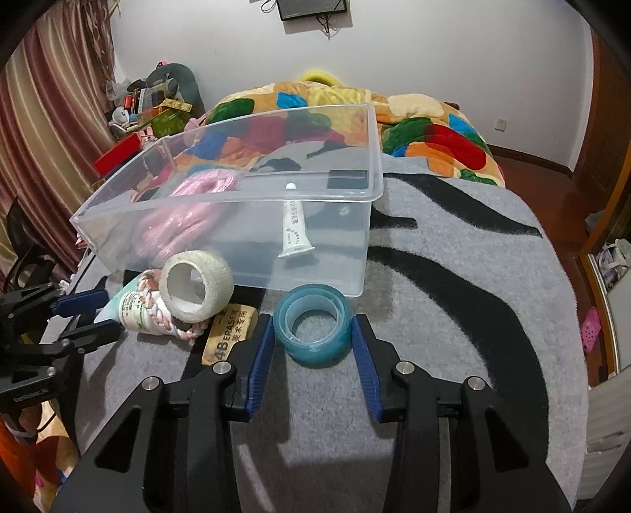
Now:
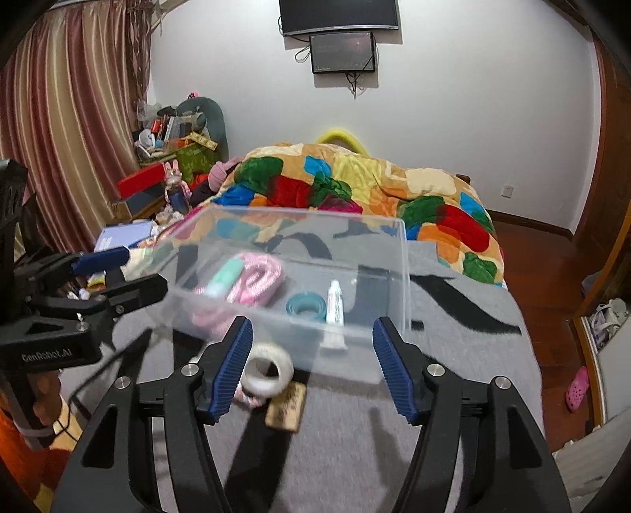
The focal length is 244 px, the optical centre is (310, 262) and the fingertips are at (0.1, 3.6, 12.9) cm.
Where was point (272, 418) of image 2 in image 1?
[209, 356]
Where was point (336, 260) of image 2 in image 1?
[305, 169]
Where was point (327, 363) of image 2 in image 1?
[288, 277]
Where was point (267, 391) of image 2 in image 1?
[195, 313]
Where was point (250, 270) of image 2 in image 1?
[199, 187]
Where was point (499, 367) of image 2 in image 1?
[523, 273]
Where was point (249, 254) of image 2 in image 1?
[200, 173]
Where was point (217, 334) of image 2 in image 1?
[160, 260]
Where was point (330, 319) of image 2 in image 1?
[287, 220]
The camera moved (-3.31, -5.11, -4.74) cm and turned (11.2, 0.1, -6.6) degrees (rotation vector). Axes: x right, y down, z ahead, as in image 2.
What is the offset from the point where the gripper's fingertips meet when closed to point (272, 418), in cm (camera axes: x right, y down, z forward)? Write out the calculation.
Match in image 1: (209, 356)
Lens distortion: significant, but it mostly cancels in the depth
Corrected for the turn = (209, 356) rotated by (-11.2, -0.1, 6.6) degrees = (185, 402)
Disparity in x = 185 − 272 = -87 px
Pixels from centre = 185 − 310 = -125 px
Depth = (focal length × move right − pixels from centre × move ahead) ÷ disparity = (244 × (-3.31) − (-125) × (-4.74)) ÷ (-87) = (-807.64 − 592.5) ÷ (-87) = -1400.14 ÷ (-87) = 16.1 cm
Right of the camera ≈ -2.9 cm
Down from the camera ≈ 12.2 cm
From the fingertips = (right, down, depth) − fingertips = (-2.9, 12.2, 16.1) − (0.1, 3.6, 12.9) = (-3.0, 8.6, 3.2) cm
Between the fingers? no
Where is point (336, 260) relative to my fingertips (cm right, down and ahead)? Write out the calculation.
Match in image 1: (305, 169)
Lens distortion: too large to triangulate
Depth by eye ≈ 30.7 cm
Right of the camera = (x − centre x) × depth ÷ focal length = (336 − 310) × 30.7 ÷ 244 = 3.3 cm
Down from the camera = (y − centre y) × depth ÷ focal length = (260 − 262) × 30.7 ÷ 244 = -0.3 cm
From the fingertips = (right, down, depth) − fingertips = (3.3, -0.3, 30.7) − (0.1, 3.6, 12.9) = (3.2, -3.9, 17.8) cm
Between the fingers? no
